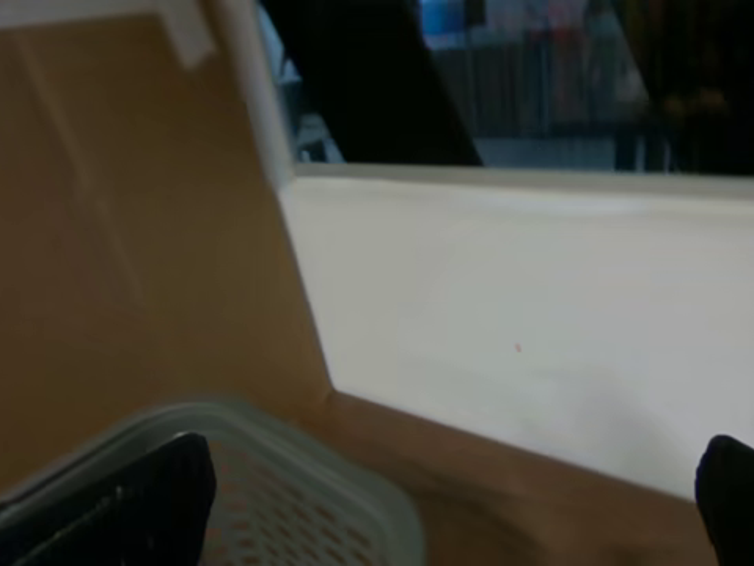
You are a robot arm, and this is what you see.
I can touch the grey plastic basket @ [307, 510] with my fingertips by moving 109 mm to the left, 252 mm down and 200 mm forward.
